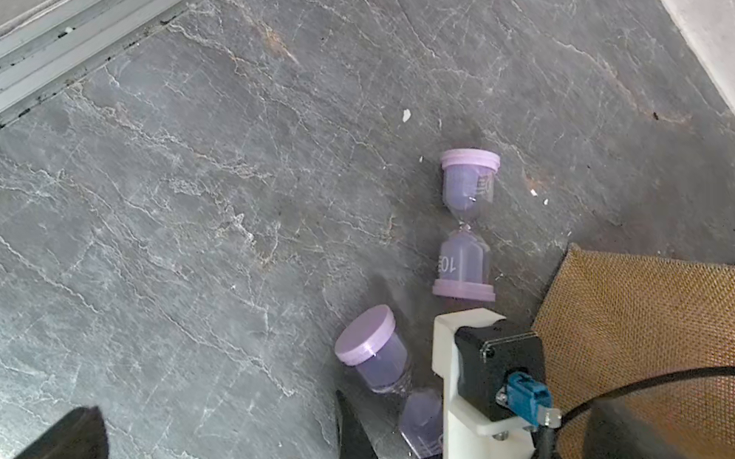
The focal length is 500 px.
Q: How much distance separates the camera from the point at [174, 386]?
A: Roughly 31.0 cm.
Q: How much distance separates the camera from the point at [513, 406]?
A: Roughly 23.9 cm.
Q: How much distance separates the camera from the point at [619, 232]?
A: Roughly 45.4 cm.
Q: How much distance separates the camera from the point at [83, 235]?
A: Roughly 29.3 cm.
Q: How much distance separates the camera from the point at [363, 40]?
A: Roughly 37.2 cm.
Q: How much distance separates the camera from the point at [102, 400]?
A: Roughly 29.5 cm.
